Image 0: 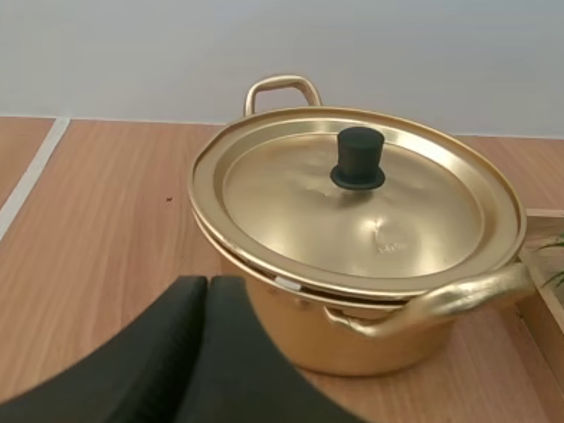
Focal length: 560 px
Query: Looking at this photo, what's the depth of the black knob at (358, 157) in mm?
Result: approximately 276 mm
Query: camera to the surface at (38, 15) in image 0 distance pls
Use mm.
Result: approximately 425 mm
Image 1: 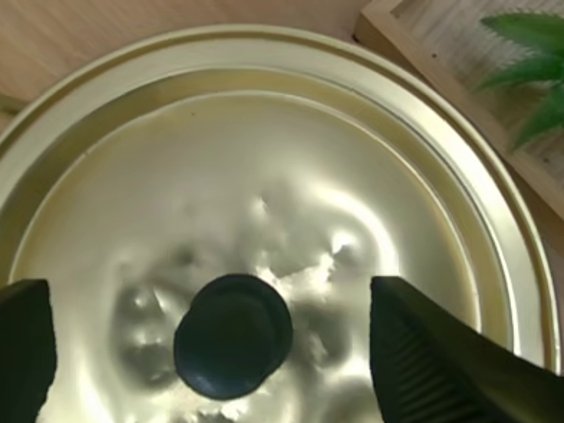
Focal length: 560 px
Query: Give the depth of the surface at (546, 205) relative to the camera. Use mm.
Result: approximately 204 mm
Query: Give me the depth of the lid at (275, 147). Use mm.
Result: approximately 157 mm
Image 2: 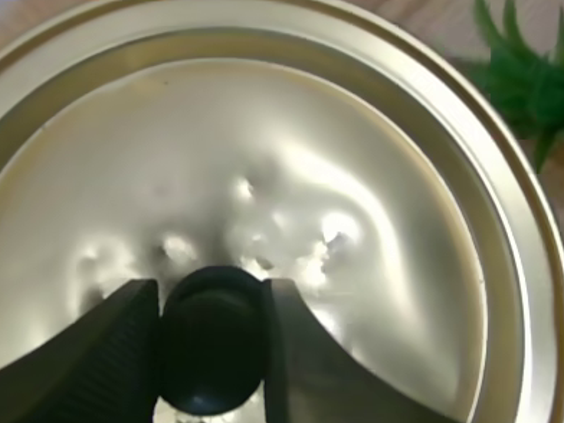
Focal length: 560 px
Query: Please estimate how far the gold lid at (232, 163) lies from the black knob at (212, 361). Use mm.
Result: approximately 55 mm
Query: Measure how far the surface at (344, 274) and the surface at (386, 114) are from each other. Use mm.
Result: approximately 44 mm
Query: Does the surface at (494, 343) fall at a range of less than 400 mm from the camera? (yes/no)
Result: yes
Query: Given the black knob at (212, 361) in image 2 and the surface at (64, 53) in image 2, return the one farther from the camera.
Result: the surface at (64, 53) in image 2
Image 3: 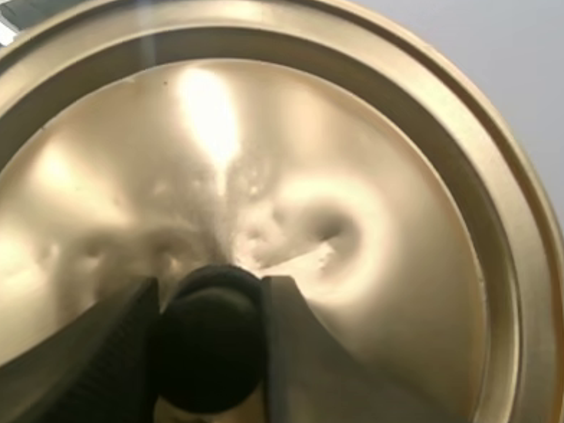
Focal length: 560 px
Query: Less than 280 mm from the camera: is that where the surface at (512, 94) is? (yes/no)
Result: no
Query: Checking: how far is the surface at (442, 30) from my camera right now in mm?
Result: approximately 380 mm
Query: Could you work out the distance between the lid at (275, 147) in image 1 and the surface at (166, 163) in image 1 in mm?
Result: approximately 31 mm
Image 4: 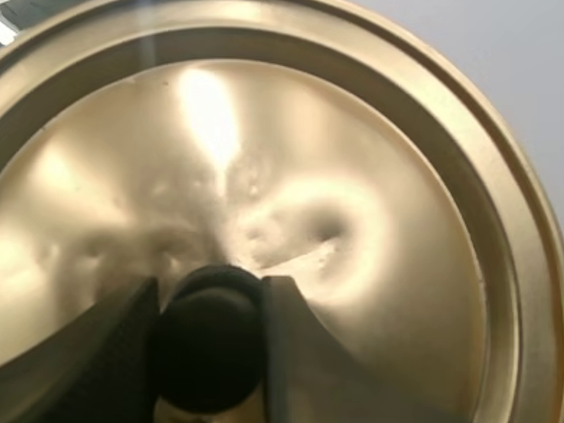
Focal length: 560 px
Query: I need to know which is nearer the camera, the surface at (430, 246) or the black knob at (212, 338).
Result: the black knob at (212, 338)
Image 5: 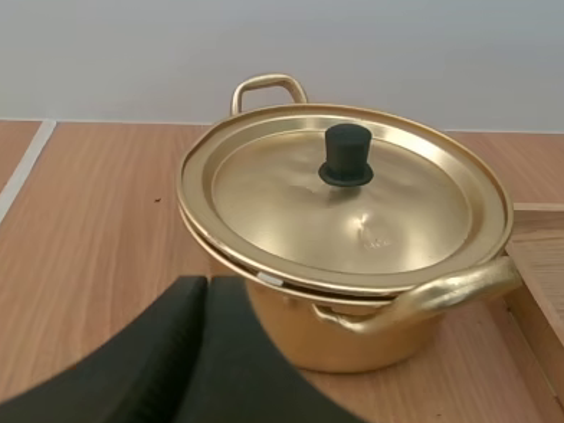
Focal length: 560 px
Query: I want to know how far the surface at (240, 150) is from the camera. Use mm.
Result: approximately 319 mm
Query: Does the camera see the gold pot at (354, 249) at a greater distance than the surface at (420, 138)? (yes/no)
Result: no
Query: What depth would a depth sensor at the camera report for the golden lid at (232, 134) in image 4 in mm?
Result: approximately 138 mm
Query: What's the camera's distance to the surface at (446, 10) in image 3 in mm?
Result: approximately 380 mm
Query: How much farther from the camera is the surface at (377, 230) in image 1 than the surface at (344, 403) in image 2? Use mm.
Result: 86 mm
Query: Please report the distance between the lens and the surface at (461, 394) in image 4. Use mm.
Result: approximately 143 mm
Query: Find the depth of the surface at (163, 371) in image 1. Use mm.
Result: approximately 150 mm
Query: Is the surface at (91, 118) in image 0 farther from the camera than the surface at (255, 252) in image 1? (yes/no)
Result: yes
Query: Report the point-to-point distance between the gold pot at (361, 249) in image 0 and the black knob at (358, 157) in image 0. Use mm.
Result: approximately 50 mm
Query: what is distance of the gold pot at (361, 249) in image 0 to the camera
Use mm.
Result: approximately 251 mm
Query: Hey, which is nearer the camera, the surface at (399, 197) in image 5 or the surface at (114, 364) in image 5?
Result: the surface at (114, 364) in image 5
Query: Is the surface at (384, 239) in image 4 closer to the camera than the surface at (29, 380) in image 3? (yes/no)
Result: no
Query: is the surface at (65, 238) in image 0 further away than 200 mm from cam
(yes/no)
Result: yes
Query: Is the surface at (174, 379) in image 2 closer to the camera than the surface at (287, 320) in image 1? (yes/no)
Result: yes
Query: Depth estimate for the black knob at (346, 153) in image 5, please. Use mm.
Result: approximately 274 mm
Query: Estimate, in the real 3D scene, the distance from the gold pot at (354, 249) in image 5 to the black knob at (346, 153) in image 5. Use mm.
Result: approximately 51 mm
